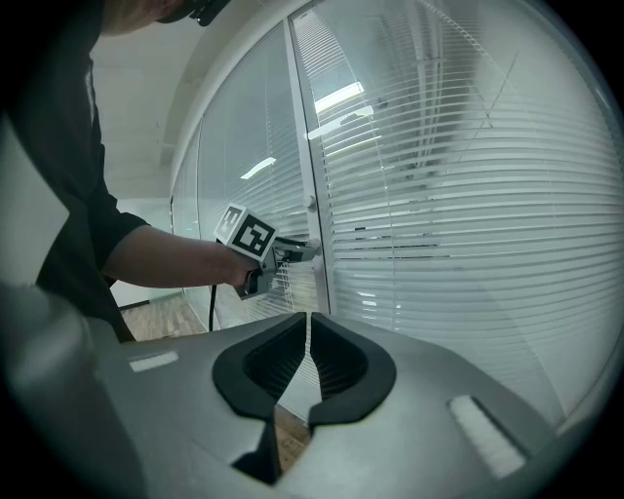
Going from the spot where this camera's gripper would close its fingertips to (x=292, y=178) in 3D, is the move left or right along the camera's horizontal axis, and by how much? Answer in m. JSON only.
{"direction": "left", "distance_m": 0.050}

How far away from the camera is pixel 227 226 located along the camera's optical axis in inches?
8.19

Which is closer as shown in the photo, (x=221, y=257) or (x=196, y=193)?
(x=221, y=257)

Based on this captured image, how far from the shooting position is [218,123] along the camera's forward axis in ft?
2.07

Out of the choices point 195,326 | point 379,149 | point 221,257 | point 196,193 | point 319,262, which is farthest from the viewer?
point 195,326

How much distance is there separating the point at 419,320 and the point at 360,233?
0.783 ft

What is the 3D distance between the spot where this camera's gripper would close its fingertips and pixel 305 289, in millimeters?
306

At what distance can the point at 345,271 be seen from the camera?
0.35 meters

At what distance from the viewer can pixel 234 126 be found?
53.2cm

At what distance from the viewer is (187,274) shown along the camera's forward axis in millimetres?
184

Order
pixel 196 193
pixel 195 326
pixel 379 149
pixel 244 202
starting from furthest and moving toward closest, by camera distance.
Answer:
pixel 195 326 → pixel 196 193 → pixel 244 202 → pixel 379 149

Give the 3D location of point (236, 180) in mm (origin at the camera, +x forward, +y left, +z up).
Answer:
(538, 313, 268)

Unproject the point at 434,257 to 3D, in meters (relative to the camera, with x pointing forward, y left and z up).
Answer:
(0.238, -0.236, -0.023)

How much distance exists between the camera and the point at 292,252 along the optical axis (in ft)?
0.92

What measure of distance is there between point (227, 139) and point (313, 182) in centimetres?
60.1

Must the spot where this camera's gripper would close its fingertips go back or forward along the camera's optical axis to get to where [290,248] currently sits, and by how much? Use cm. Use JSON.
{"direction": "forward", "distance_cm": 17.2}

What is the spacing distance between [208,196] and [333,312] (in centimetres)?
87.8

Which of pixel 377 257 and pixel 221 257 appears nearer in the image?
pixel 221 257

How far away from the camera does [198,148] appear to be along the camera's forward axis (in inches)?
32.89

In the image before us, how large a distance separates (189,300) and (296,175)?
2.09 meters

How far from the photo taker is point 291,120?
1.174 feet

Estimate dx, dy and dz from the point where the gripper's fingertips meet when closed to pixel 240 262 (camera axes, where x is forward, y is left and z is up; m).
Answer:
(0.113, 0.108, 0.026)

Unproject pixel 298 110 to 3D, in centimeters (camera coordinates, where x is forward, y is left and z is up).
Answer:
(33.3, 4.0, 38.8)

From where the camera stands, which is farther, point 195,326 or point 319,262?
point 195,326

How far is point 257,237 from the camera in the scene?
216 millimetres

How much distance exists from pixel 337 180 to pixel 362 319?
0.35 metres

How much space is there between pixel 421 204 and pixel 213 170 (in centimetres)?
93.7
